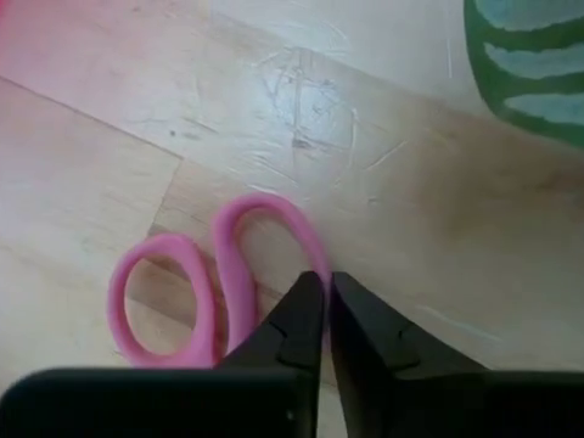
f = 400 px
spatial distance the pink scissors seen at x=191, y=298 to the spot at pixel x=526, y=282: 0.091 m
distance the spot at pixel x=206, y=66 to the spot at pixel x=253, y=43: 0.015 m
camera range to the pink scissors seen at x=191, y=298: 0.110 m
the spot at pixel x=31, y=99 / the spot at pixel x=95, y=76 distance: 0.021 m
